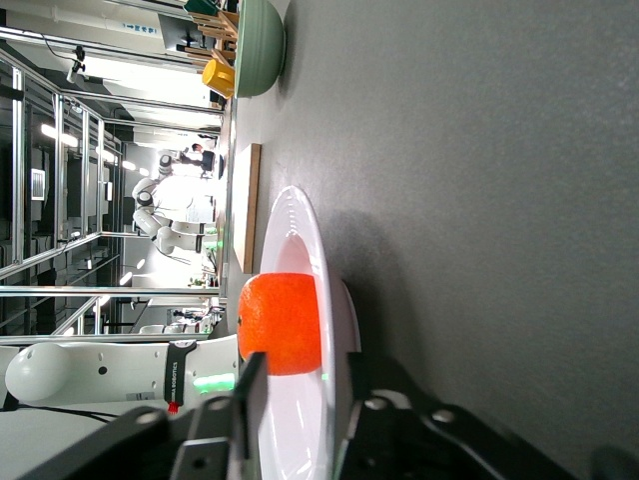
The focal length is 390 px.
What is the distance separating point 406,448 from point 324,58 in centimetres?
29.6

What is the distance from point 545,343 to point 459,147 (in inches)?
2.84

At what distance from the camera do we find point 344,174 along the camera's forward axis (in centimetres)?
25.2

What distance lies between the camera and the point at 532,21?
4.30 inches

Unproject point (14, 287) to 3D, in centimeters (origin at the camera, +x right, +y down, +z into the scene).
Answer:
(-147.2, 22.0, 182.7)

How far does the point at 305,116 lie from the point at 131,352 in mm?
610

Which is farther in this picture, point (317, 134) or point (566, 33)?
point (317, 134)

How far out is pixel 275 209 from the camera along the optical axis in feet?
0.933

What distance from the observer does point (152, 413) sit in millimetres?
112

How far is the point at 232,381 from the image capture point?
0.766 m

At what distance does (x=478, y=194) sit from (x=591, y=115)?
41 mm

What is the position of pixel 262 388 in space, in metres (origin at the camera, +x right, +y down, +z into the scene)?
(-0.025, 0.060, 0.157)

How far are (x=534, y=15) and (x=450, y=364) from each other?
112 mm

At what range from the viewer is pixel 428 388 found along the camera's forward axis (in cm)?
14.9

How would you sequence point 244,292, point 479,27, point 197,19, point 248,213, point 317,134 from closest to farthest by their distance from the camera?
point 479,27, point 244,292, point 317,134, point 248,213, point 197,19

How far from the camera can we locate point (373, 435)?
9.7 cm

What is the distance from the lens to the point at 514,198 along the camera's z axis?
0.112 meters

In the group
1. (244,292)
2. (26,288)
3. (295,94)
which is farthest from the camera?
(26,288)

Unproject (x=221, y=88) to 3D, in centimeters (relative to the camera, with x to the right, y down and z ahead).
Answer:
(-25.2, -37.8, 95.4)

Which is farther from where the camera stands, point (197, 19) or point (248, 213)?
point (197, 19)

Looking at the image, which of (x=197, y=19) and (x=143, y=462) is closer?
(x=143, y=462)

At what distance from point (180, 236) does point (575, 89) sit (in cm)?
270.1

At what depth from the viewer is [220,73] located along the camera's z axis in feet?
3.037
